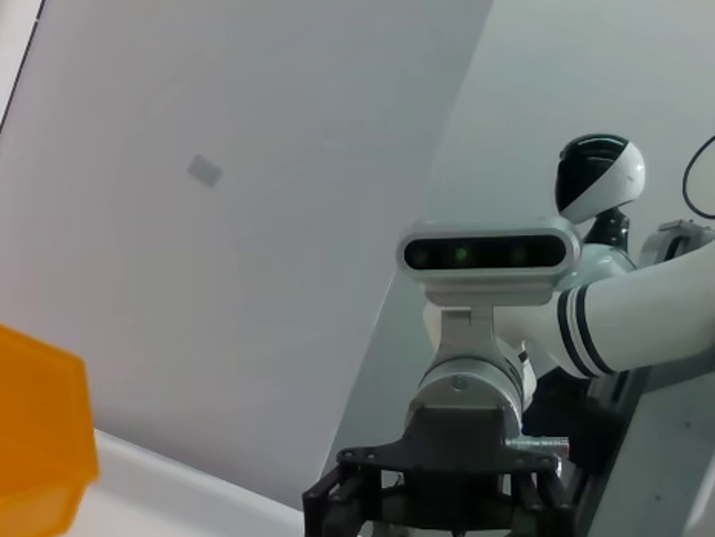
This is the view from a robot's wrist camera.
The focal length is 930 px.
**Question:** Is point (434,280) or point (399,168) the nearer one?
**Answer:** point (434,280)

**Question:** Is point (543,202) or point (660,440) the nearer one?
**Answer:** point (660,440)

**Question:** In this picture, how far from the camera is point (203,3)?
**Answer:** 87.5 cm

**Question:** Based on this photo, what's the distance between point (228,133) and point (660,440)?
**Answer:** 141.5 cm

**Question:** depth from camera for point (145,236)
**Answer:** 88.0 cm

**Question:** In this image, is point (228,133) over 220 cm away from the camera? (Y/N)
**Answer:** N

